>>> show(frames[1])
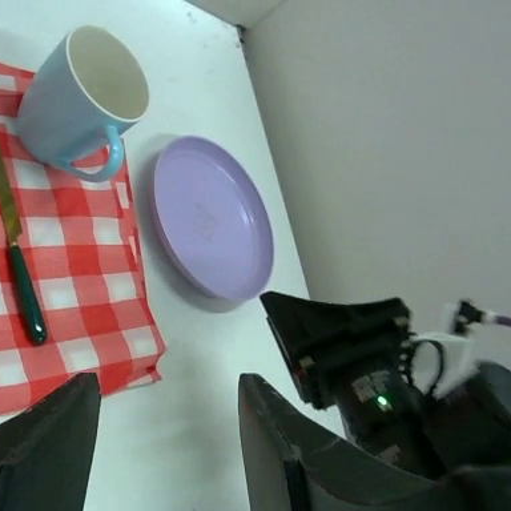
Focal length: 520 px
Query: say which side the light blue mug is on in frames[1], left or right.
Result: left
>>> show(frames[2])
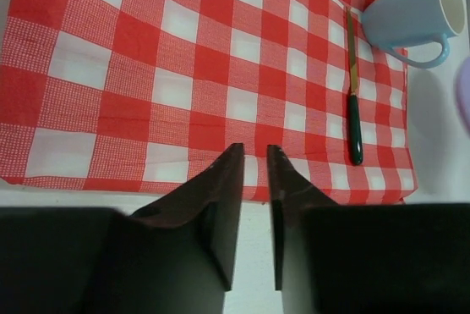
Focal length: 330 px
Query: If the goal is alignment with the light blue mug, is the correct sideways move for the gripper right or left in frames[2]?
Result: right
